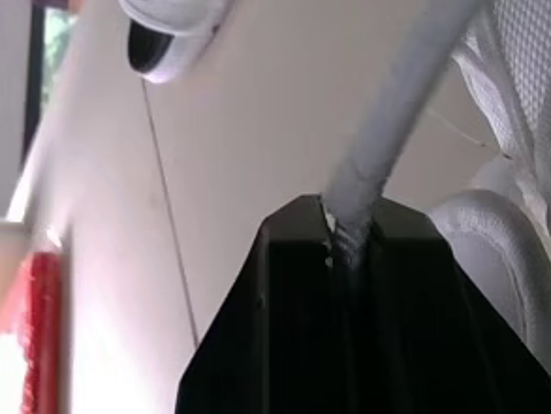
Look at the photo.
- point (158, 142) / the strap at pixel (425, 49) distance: 14.7 inches
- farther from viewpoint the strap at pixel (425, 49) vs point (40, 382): point (40, 382)
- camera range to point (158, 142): 17.6 inches
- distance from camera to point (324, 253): 2.9 inches
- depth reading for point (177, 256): 15.3 inches
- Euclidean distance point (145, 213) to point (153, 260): 1.5 inches
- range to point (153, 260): 16.4 inches
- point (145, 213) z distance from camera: 17.5 inches
